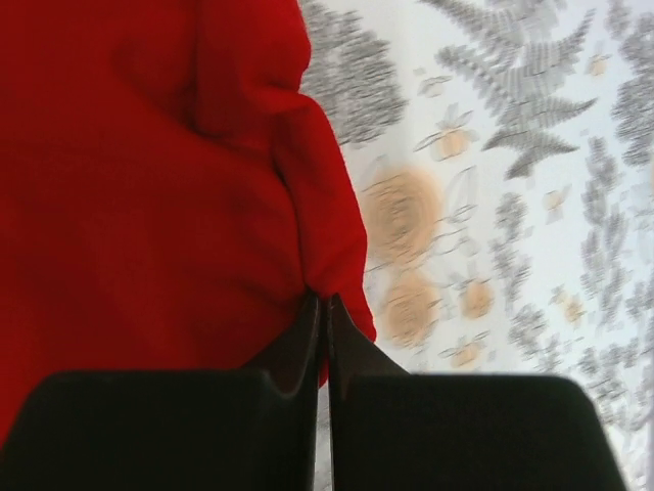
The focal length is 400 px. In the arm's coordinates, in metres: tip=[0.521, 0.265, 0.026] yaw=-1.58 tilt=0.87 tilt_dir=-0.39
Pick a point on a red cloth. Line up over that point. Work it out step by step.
Red cloth: at (178, 199)
Spot straight below the gripper: (315, 297)
Error right in the picture ~ -0.050 m
Error up in the picture ~ 0.037 m
Picture right, in the arm's axes = (cos(yaw), sin(yaw)) = (cos(-1.58), sin(-1.58)) = (-0.009, -1.000)
Picture up, in the arm's axes = (-sin(yaw), cos(yaw)) = (1.000, -0.009)
Move = error right * picture right + error up * picture up = -0.050 * (-0.009, -1.000) + 0.037 * (1.000, -0.009) = (0.037, 0.050) m
Target = tip + move = (0.521, 0.265) + (0.037, 0.050) = (0.558, 0.315) m
Distance to move = sqrt(0.037**2 + 0.050**2) = 0.062 m
Lined up to begin with (within 0.02 m)? 0.062 >= 0.02, so no
